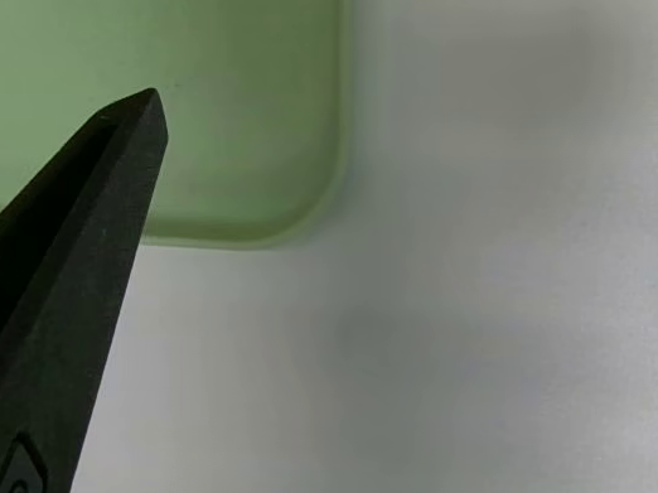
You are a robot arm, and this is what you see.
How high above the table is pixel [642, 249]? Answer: It's 0.0cm up.
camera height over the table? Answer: It's 24.2cm up.
